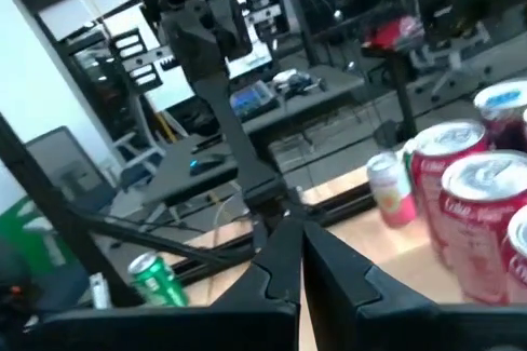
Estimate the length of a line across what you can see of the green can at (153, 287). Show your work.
Real size ≈ 6.3 cm
Edges: (142, 295), (173, 274)
Size in the image = √((173 - 142)² + (295 - 274)²) = 37 px
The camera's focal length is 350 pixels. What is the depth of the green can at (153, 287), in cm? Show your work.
Depth = focal length × real size / size in the image = 350 × 6.3 / 37 = 59.6 cm
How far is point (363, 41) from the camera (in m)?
2.645
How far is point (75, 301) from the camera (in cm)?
166.5
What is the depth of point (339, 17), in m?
3.260
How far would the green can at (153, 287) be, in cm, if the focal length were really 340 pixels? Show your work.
Depth = focal length × real size / size in the image = 340 × 6.3 / 37 = 57.9 cm
